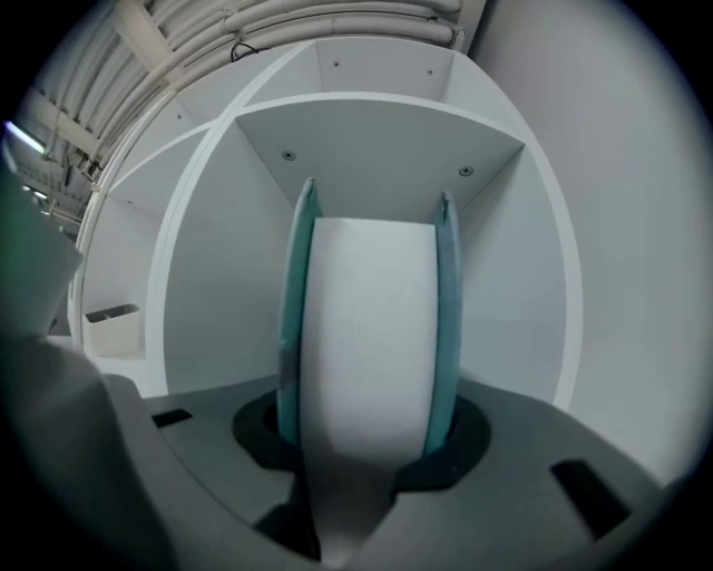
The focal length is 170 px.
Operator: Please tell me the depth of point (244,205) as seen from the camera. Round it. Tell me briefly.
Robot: Estimated at 14 cm.
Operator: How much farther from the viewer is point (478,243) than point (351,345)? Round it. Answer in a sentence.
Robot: It's 10 cm deeper.
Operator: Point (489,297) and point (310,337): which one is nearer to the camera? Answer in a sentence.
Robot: The nearer one is point (310,337).
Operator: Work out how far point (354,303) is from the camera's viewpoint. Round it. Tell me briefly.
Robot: Looks like 7 cm.
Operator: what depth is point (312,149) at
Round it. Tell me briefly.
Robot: Close to 13 cm.
